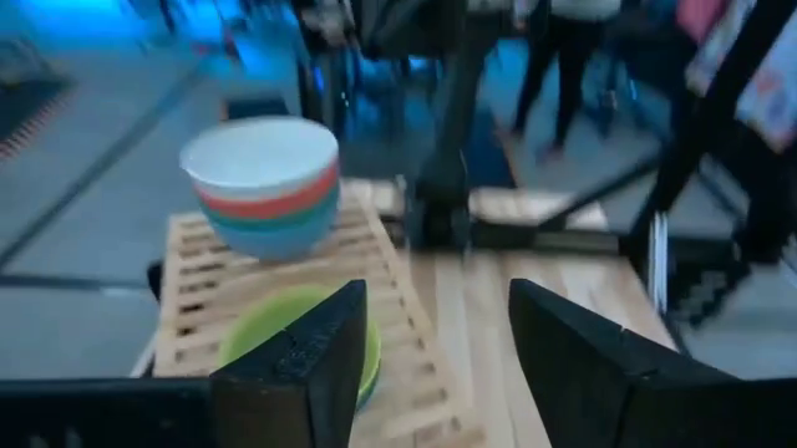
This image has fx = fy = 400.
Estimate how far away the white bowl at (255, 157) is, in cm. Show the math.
Actual span ≈ 14.5 cm
Edges: (181, 165), (336, 152)
Span in the image = √((336 - 181)² + (165 - 152)²) = 156 px
Depth = focal length × actual span / span in the image = 400 × 14.5 / 156 = 37.2 cm
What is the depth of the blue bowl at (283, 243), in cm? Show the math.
Actual span ≈ 11.0 cm
Edges: (223, 240), (330, 229)
Span in the image = √((330 - 223)² + (240 - 229)²) = 108 px
Depth = focal length × actual span / span in the image = 400 × 11.0 / 108 = 40.7 cm
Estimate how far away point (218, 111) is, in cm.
286.5
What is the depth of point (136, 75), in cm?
320.8
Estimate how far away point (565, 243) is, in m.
0.78
